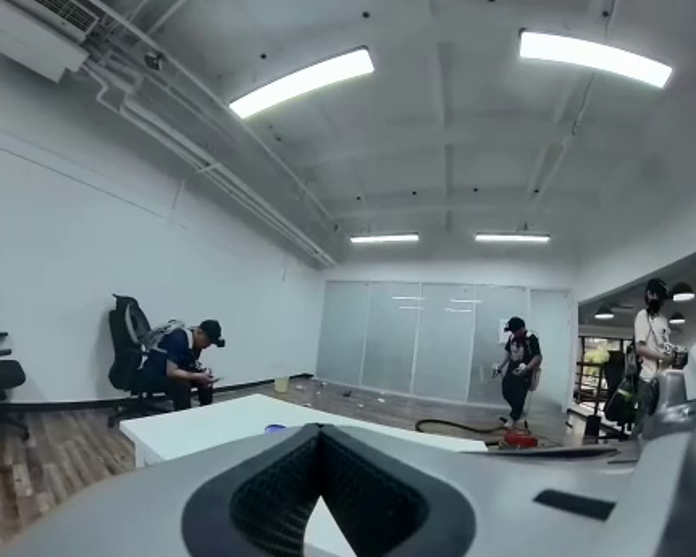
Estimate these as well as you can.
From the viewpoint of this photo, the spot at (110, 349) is 5 feet away.
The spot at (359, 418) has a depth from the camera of 9 feet.
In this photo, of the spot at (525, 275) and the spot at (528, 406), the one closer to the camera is the spot at (528, 406).
